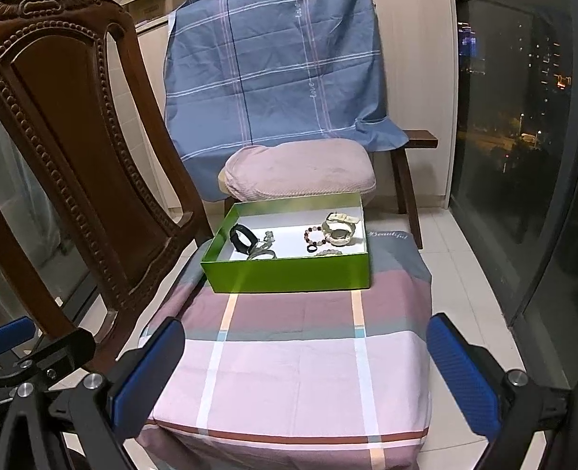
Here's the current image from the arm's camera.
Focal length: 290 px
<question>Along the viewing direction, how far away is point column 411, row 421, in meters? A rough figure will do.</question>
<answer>approx. 0.27 m</answer>
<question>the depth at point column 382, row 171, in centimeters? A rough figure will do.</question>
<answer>approx. 133 cm</answer>
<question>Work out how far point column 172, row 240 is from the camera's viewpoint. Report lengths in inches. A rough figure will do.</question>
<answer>approx. 20 in</answer>
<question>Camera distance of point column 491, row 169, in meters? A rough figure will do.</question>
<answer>approx. 0.91 m</answer>
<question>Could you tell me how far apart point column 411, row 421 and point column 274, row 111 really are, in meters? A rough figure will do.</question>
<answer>approx. 1.18 m</answer>
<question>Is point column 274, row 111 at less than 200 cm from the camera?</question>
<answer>yep</answer>
